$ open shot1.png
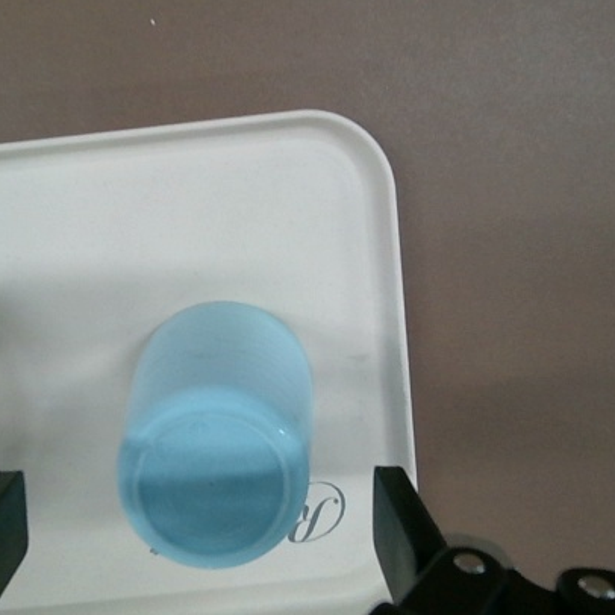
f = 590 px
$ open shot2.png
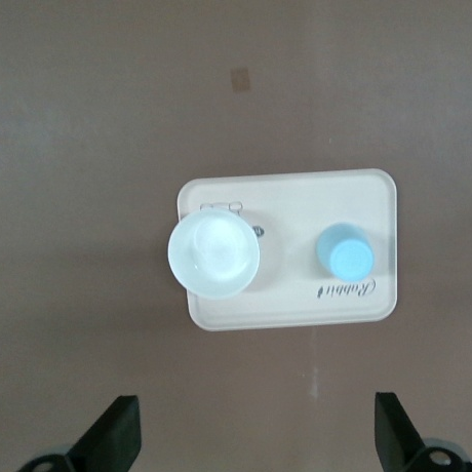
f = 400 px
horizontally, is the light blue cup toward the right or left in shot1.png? Left
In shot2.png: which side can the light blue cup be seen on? Right
